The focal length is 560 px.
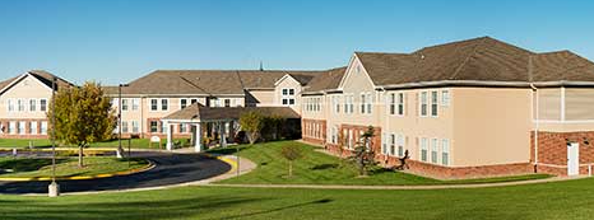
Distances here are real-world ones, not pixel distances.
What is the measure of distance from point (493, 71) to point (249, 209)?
57.9ft

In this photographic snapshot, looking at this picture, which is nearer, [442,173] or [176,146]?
[442,173]

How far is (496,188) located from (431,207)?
7.98 meters

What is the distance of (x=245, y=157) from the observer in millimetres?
44234

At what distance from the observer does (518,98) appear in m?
31.1

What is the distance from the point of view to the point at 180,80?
67958mm

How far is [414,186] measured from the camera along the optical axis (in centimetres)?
2820

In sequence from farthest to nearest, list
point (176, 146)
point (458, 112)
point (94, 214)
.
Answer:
point (176, 146), point (458, 112), point (94, 214)

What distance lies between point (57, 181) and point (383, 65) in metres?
22.5

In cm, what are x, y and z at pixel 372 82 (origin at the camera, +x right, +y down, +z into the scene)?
(485, -184, 3740)

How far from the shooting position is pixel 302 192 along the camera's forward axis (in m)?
25.3

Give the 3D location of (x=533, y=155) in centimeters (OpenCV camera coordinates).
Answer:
(1235, 241, 3157)

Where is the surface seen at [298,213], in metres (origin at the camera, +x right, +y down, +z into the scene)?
(0.02, 3.35, 18.37)

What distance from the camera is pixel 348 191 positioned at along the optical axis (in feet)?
85.4

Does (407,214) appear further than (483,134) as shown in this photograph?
No

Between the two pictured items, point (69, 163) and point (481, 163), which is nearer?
point (481, 163)

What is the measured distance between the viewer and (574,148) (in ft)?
102

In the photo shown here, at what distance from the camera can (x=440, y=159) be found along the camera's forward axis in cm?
3063

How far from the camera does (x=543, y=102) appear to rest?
31.2 meters

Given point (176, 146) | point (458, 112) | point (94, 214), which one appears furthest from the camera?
point (176, 146)

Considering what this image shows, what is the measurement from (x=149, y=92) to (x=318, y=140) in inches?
918

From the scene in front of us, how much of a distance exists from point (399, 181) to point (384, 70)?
1070 cm

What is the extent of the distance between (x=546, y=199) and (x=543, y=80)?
10.9 m
